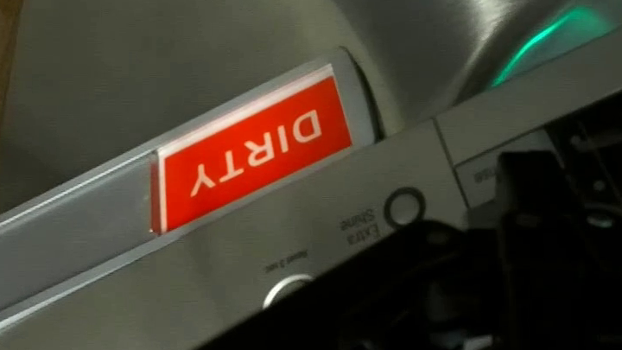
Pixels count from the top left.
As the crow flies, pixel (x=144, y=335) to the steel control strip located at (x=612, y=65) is 168 mm.
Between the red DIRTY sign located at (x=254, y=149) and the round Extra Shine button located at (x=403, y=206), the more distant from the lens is the red DIRTY sign.
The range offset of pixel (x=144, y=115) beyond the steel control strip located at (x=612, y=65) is 113 mm.
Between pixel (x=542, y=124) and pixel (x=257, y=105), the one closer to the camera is pixel (x=542, y=124).
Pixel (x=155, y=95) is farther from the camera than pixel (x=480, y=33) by 67 mm.
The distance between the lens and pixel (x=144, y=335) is 217 mm.
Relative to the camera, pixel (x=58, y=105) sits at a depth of 319 mm.
